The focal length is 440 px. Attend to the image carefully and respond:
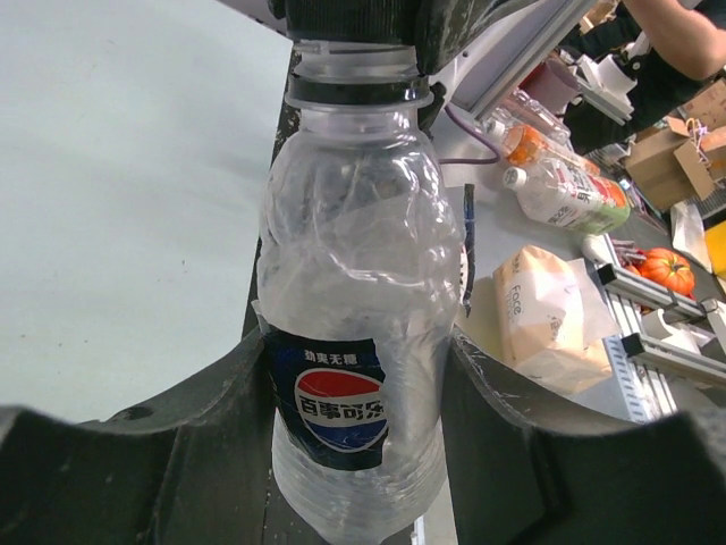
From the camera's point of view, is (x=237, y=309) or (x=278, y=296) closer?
(x=278, y=296)

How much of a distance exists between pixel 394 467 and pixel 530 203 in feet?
1.97

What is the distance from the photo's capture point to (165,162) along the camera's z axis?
389 mm

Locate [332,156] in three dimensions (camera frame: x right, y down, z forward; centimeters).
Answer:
(-0.7, -2.5, 9.4)

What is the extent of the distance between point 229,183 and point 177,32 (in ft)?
0.69

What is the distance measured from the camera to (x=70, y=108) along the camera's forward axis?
0.37m

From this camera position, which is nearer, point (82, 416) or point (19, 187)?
point (82, 416)

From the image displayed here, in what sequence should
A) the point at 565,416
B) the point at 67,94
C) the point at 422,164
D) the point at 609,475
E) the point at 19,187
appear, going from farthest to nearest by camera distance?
the point at 67,94 > the point at 19,187 > the point at 422,164 > the point at 565,416 > the point at 609,475

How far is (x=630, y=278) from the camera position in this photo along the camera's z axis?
2.293ft

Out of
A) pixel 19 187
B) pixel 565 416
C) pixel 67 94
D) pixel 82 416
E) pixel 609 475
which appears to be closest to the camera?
pixel 609 475

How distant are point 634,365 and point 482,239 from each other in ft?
0.95

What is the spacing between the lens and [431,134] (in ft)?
2.14

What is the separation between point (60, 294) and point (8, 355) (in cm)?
4.8

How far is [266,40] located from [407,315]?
0.58 meters

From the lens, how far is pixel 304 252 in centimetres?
9.8

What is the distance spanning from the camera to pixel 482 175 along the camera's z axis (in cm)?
67.0

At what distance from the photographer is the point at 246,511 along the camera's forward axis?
0.10 m

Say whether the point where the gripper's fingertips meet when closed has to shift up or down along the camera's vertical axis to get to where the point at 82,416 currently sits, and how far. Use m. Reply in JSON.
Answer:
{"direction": "down", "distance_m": 0.067}

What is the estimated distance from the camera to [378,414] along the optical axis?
0.11 m

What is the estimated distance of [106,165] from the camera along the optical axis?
35.8cm

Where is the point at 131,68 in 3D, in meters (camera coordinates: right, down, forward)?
(-0.228, -0.200, 0.424)

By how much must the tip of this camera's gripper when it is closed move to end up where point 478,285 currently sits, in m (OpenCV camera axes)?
(0.135, -0.006, 0.381)

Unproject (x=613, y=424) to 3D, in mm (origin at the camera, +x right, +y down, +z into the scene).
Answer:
(38, 23, 68)

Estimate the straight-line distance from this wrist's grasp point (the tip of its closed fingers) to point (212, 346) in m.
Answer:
0.22

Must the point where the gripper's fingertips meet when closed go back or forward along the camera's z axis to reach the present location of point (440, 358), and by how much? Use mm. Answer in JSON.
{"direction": "back", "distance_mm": 33}

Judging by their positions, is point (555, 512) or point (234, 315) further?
point (234, 315)

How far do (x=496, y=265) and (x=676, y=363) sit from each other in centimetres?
33.4
